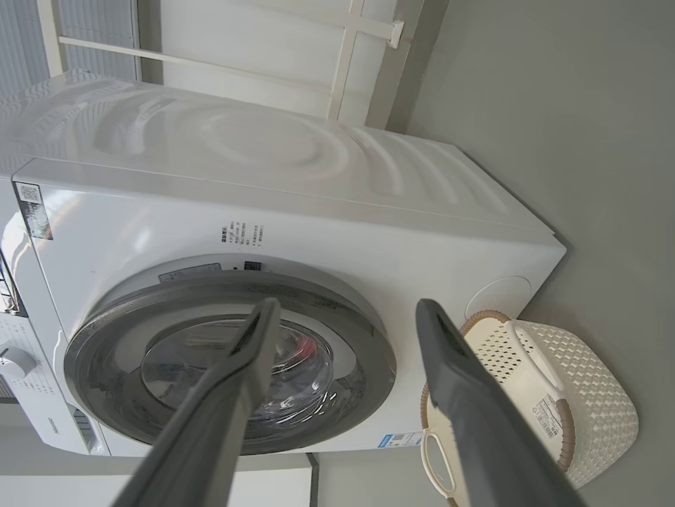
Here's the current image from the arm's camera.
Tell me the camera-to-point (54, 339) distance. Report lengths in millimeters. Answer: 464 mm
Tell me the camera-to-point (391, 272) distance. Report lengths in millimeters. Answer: 485 mm
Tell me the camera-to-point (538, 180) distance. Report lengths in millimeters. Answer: 628 mm
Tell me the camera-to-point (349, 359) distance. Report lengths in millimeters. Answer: 537 mm
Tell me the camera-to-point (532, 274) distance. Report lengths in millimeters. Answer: 538 mm
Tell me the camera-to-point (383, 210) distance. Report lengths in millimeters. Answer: 471 mm
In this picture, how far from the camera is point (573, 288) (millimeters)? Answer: 530 mm
